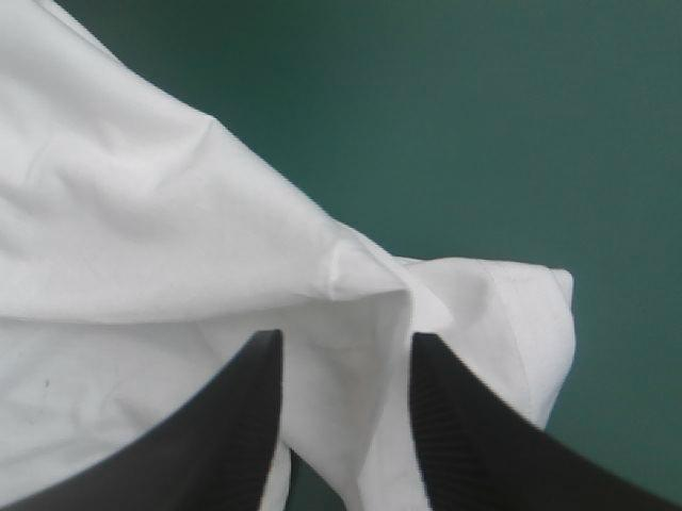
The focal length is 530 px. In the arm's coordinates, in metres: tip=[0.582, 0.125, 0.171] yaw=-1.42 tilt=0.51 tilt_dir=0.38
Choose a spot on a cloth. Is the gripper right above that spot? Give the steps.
Cloth: pixel (157, 245)
Where the gripper would land: (361, 351)
Error right in the picture ≈ -0.075 m
Error up in the picture ≈ 0.035 m
Picture right, in the arm's axes = (cos(yaw), sin(yaw)) = (cos(-1.42), sin(-1.42)) = (0.150, -0.989)
Picture up, in the arm's axes = (-sin(yaw), cos(yaw)) = (0.989, 0.150)
Move = error right * picture right + error up * picture up = -0.075 * (0.150, -0.989) + 0.035 * (0.989, 0.150) = (0.023, 0.079) m
Goal = tip + move = (0.582, 0.125) + (0.023, 0.079) = (0.605, 0.204) m
Distance to move = sqrt(0.023^2 + 0.079^2) = 0.082 m
Lined up (within 0.02 m)? 0.082 >= 0.02, so no
